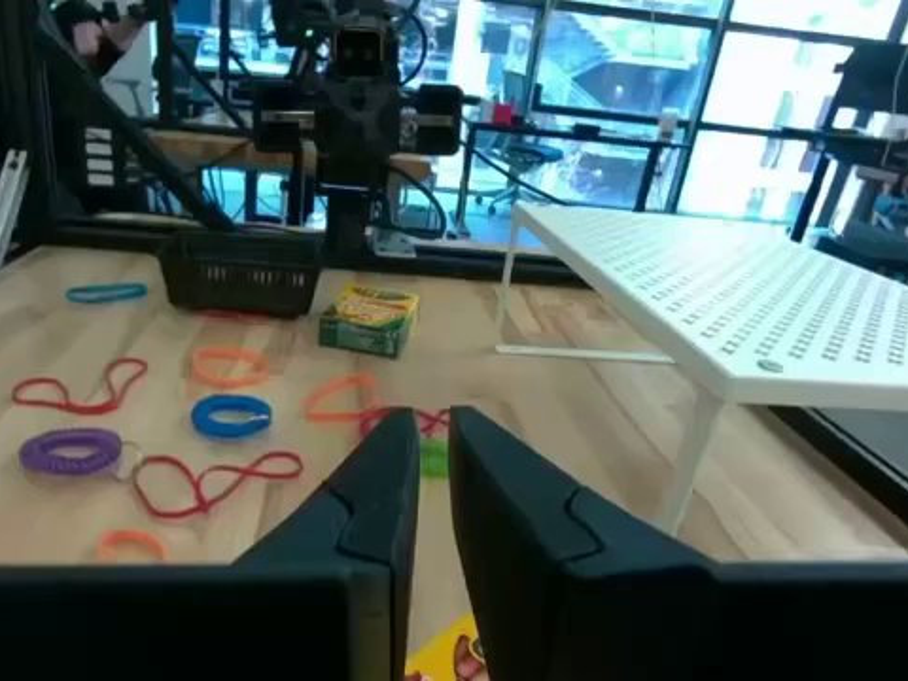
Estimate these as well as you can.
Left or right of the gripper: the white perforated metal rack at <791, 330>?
For the white perforated metal rack at <791, 330>, it's right.
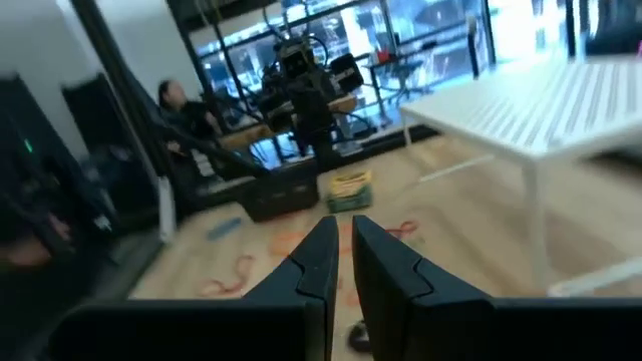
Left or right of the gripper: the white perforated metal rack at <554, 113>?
For the white perforated metal rack at <554, 113>, it's right.
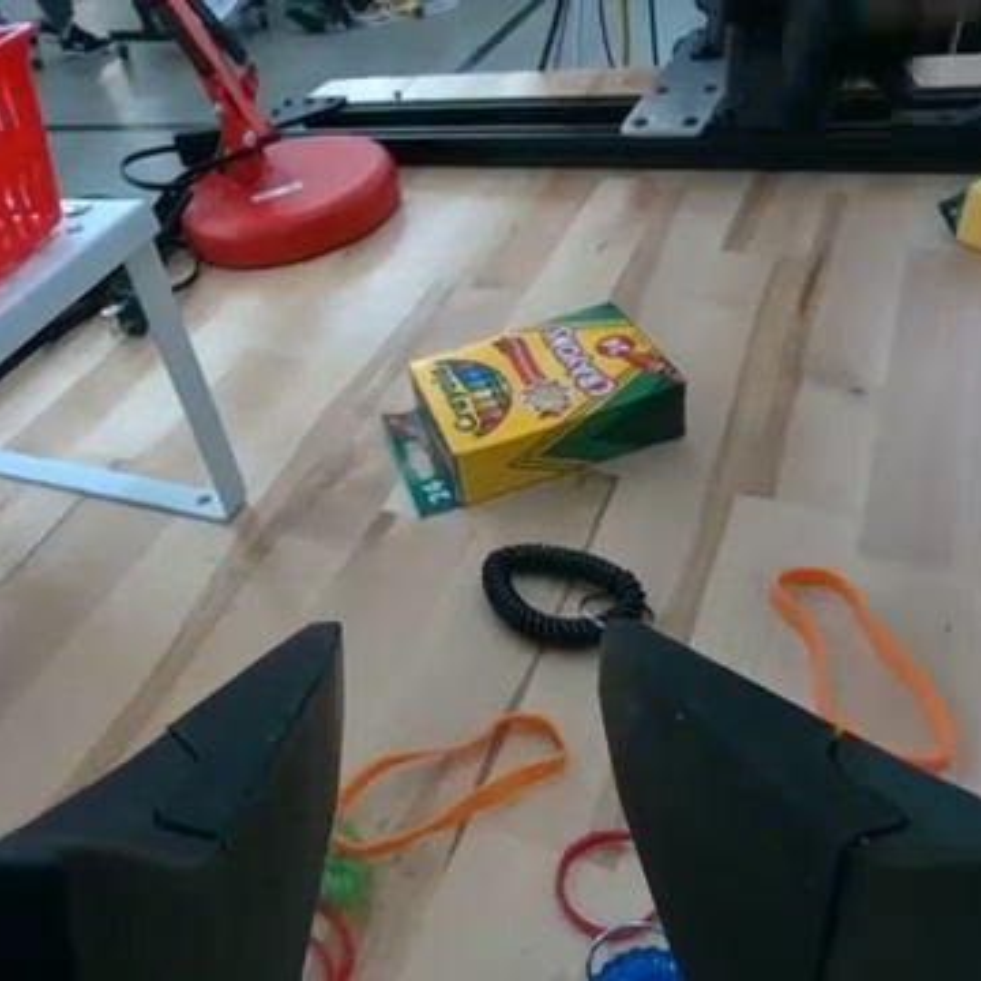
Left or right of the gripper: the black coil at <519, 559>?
For the black coil at <519, 559>, it's right.
